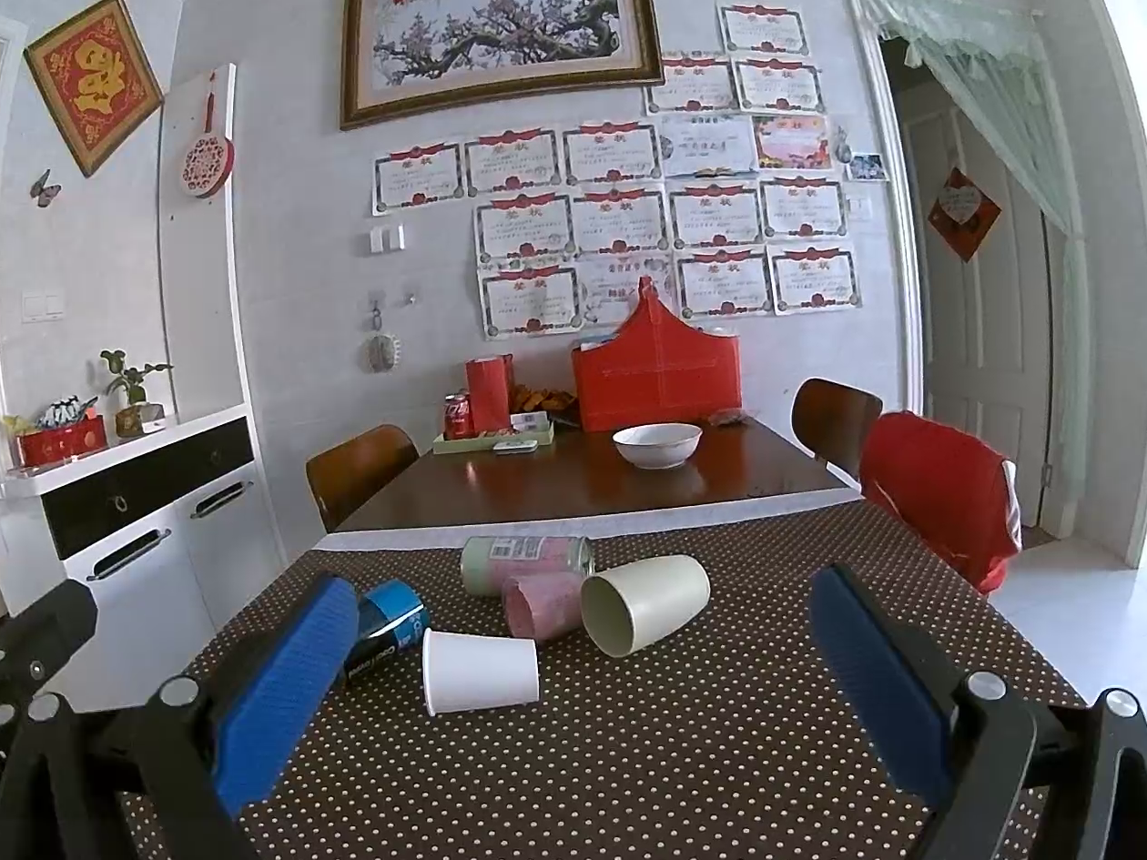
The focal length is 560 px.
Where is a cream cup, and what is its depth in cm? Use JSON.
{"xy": [643, 603], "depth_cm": 44.8}
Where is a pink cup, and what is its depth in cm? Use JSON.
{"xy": [542, 603], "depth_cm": 48.5}
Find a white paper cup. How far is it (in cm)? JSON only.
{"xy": [478, 670], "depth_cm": 38.7}
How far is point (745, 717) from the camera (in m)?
0.364
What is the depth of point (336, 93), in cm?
143.3
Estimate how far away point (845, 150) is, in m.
1.445
